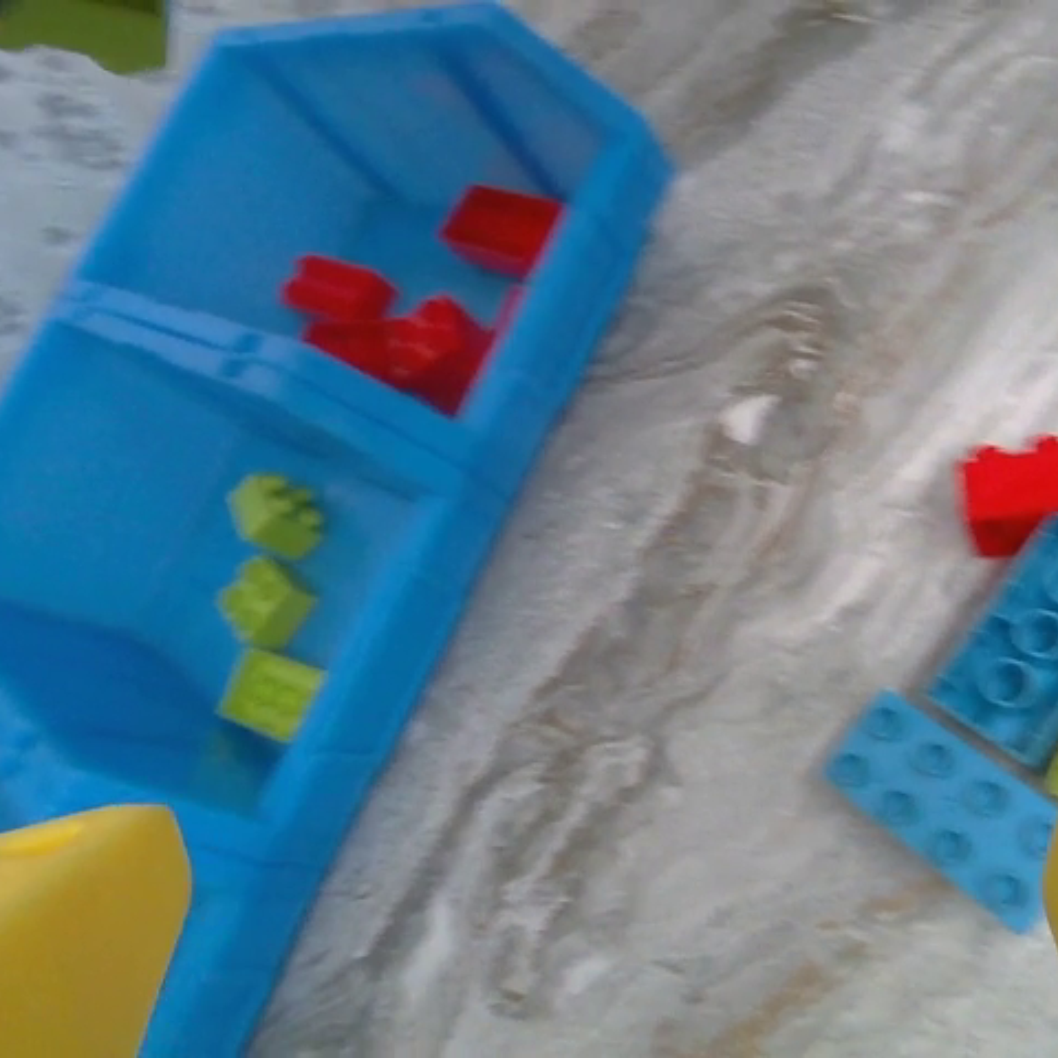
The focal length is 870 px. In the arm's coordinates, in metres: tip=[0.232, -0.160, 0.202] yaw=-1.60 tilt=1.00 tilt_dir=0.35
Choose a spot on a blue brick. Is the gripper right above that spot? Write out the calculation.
Blue brick: pixel (933, 792)
Spot straight below the gripper: (956, 912)
Offset right in the image ≈ 0.002 m
Offset up in the image ≈ 0.029 m
Image right, in the arm's axes = (cos(yaw), sin(yaw)) = (cos(-1.60), sin(-1.60)) = (-0.029, -1.000)
Image up, in the arm's axes = (-sin(yaw), cos(yaw)) = (1.000, -0.029)
Move = offset right × image right + offset up × image up = 0.002 × (-0.029, -1.000) + 0.029 × (1.000, -0.029) = (0.029, -0.003) m
Target = tip + move = (0.232, -0.160) + (0.029, -0.003) = (0.261, -0.163) m
Length of the move = √(0.029² + (-0.003)²) = 0.029 m
Lined up (within 0.02 m)? 0.029 ≥ 0.02, so no
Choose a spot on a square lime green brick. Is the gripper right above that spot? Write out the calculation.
Square lime green brick: pixel (272, 688)
Spot straight below the gripper: (956, 912)
Offset right in the image ≈ -0.263 m
Offset up in the image ≈ 0.093 m
Image right, in the arm's axes = (cos(yaw), sin(yaw)) = (cos(-1.60), sin(-1.60)) = (-0.029, -1.000)
Image up, in the arm's axes = (-sin(yaw), cos(yaw)) = (1.000, -0.029)
Move = offset right × image right + offset up × image up = -0.263 × (-0.029, -1.000) + 0.093 × (1.000, -0.029) = (0.101, 0.260) m
Target = tip + move = (0.232, -0.160) + (0.101, 0.260) = (0.333, 0.100) m
Length of the move = √(0.101² + 0.260²) = 0.279 m
Lined up (within 0.02 m)? 0.279 ≥ 0.02, so no
